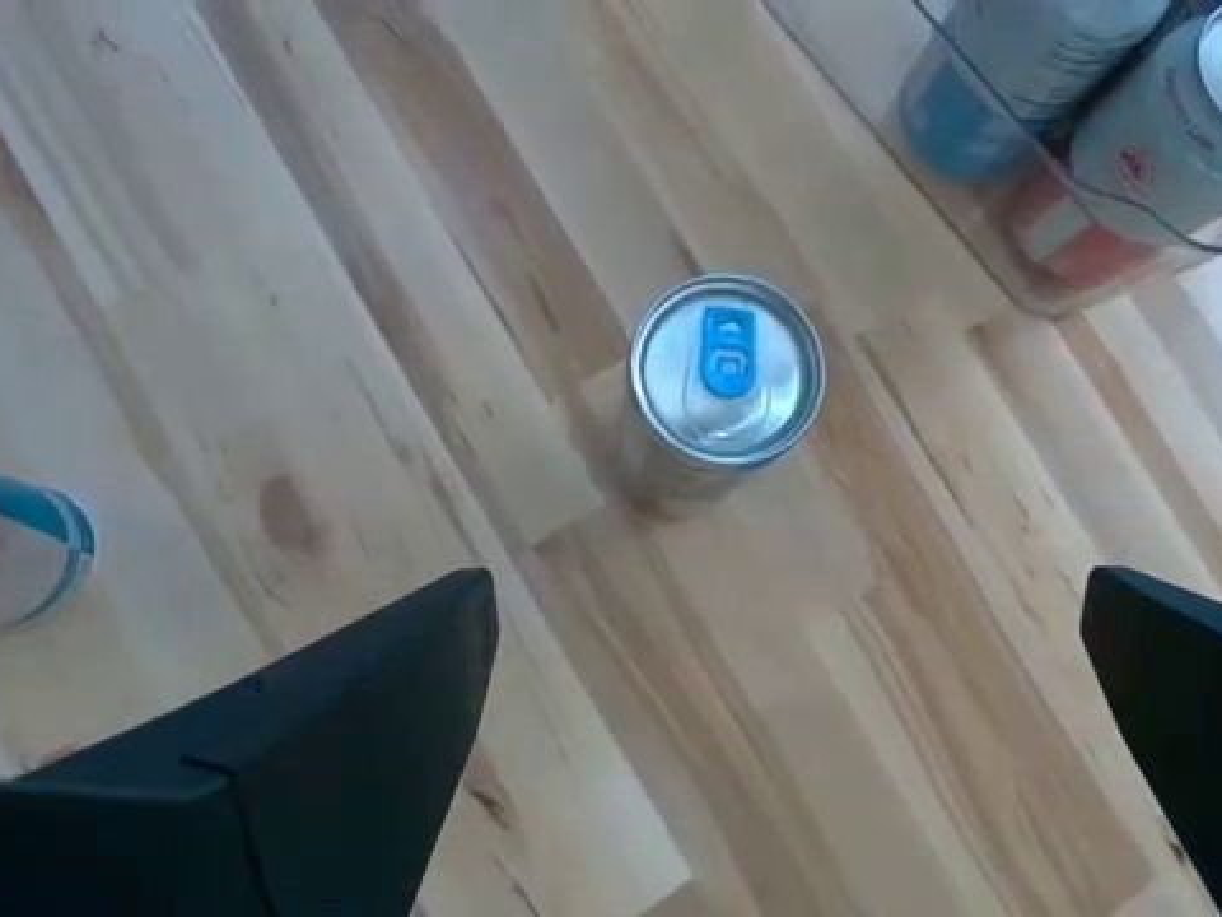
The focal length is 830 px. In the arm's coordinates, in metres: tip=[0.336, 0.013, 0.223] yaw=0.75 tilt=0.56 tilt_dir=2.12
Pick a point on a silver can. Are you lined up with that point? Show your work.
Silver can: pixel (1207, 126)
Spot straight below the gripper: (678, 611)
Error right in the picture ≈ 0.166 m
Error up in the picture ≈ 0.157 m
Picture right, in the arm's axes = (cos(yaw), sin(yaw)) = (cos(0.75), sin(0.75)) = (0.732, 0.682)
Picture up, in the arm's axes = (-sin(yaw), cos(yaw)) = (-0.682, 0.732)
Move = error right × picture right + error up × picture up = 0.166 × (0.732, 0.682) + 0.157 × (-0.682, 0.732) = (0.014, 0.228) m
Target = tip + move = (0.336, 0.013) + (0.014, 0.228) = (0.350, 0.241) m
Length of the move = √(0.014² + 0.228²) = 0.228 m
Lined up (within 0.02 m)? 0.228 ≥ 0.02, so no
